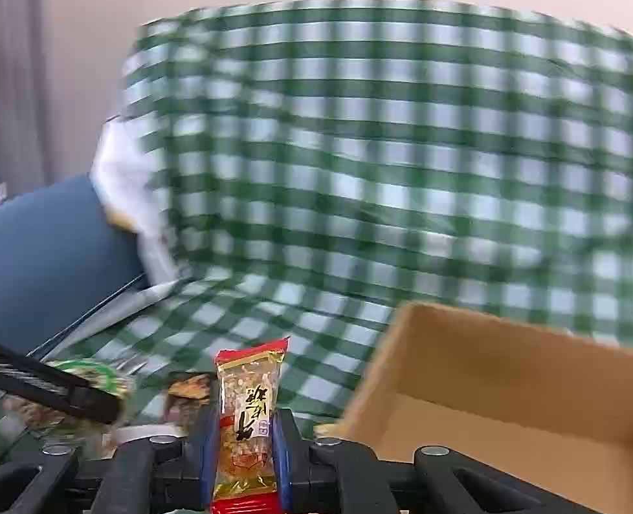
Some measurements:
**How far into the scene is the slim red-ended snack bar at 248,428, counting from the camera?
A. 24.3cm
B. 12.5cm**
B.

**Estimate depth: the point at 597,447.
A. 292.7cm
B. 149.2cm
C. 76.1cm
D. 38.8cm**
D.

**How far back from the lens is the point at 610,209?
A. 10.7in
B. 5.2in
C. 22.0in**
C.

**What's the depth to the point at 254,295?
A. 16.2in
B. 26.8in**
B.

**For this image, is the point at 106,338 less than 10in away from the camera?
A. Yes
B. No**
B.

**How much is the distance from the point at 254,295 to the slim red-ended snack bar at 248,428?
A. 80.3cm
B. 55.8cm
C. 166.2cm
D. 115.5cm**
B.

